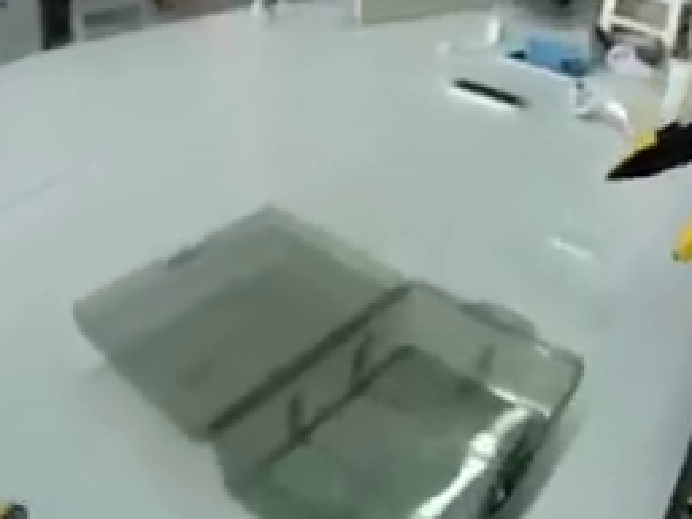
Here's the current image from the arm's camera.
1. hey which is further back, point (628,93) or point (82,382)
point (628,93)
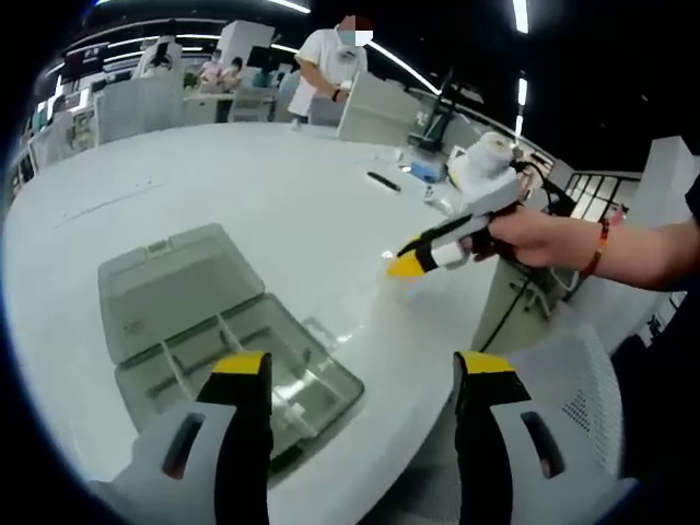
2. hey which is further back, point (232,117) or the white table @ (273,209)
point (232,117)
